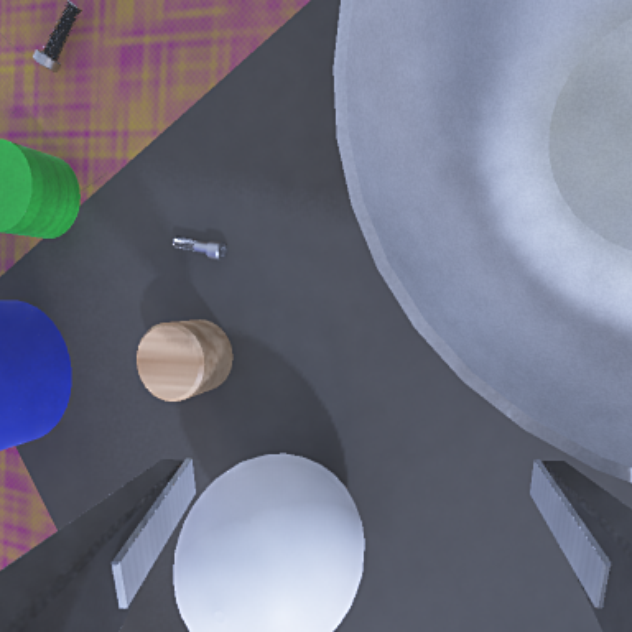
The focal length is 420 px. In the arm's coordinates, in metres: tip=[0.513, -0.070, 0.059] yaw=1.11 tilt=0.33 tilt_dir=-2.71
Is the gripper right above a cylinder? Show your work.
Cylinder: pixel (183, 359)
Going straight down, the gripper lands at: (395, 425)
Offset right in the picture: about -0.076 m
Offset up in the picture: about 0.025 m
Picture right, in the arm's axes = (cos(yaw), sin(yaw)) = (cos(1.11), sin(1.11)) = (0.445, 0.896)
Picture up, in the arm's axes = (-sin(yaw), cos(yaw)) = (-0.896, 0.445)
Move = offset right * picture right + offset up * picture up = -0.076 * (0.445, 0.896) + 0.025 * (-0.896, 0.445) = (-0.056, -0.057) m
Goal = tip + move = (0.513, -0.070) + (-0.056, -0.057) = (0.457, -0.127) m
Length of the move = sqrt((-0.056)^2 + (-0.057)^2) = 0.080 m
Lined up (within 0.02 m)? 0.080 >= 0.02, so no
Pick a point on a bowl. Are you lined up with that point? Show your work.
Bowl: pixel (591, 221)
Going straight down, the gripper lands at: (395, 425)
Offset right in the picture: about 0.064 m
Offset up in the picture: about 0.073 m
Picture right, in the arm's axes = (cos(yaw), sin(yaw)) = (cos(1.11), sin(1.11)) = (0.445, 0.896)
Picture up, in the arm's axes = (-sin(yaw), cos(yaw)) = (-0.896, 0.445)
Move = offset right * picture right + offset up * picture up = 0.064 * (0.445, 0.896) + 0.073 * (-0.896, 0.445) = (-0.037, 0.090) m
Goal = tip + move = (0.513, -0.070) + (-0.037, 0.090) = (0.476, 0.020) m
Length of the move = sqrt((-0.037)^2 + 0.090^2) = 0.097 m
Lined up (within 0.02 m)? 0.097 >= 0.02, so no
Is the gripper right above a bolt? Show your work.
Bolt: pixel (201, 247)
Going straight down, the gripper lands at: (395, 425)
Offset right in the picture: about -0.078 m
Offset up in the picture: about 0.067 m
Picture right, in the arm's axes = (cos(yaw), sin(yaw)) = (cos(1.11), sin(1.11)) = (0.445, 0.896)
Picture up, in the arm's axes = (-sin(yaw), cos(yaw)) = (-0.896, 0.445)
Move = offset right * picture right + offset up * picture up = -0.078 * (0.445, 0.896) + 0.067 * (-0.896, 0.445) = (-0.095, -0.040) m
Goal = tip + move = (0.513, -0.070) + (-0.095, -0.040) = (0.418, -0.110) m
Length of the move = sqrt((-0.095)^2 + (-0.040)^2) = 0.103 m
Lined up (within 0.02 m)? 0.103 >= 0.02, so no
